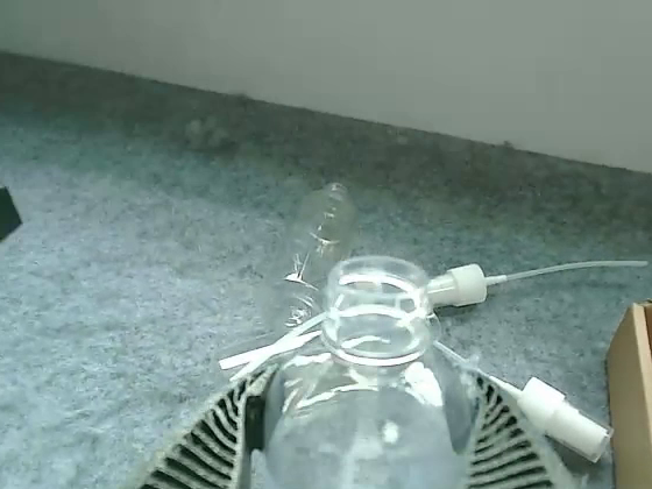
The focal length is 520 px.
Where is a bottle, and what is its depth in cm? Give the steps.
Pixel: (369, 410)
Edge pixels: (267, 407), (475, 407)
Apparent size = 475 - 267 = 208 px
Physical size ≈ 4.5 cm
Distance = focal length · physical size / apparent size = 520 · 4.5 / 208 = 11.2 cm
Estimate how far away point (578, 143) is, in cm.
44.1
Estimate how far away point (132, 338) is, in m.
0.289
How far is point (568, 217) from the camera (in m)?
0.388
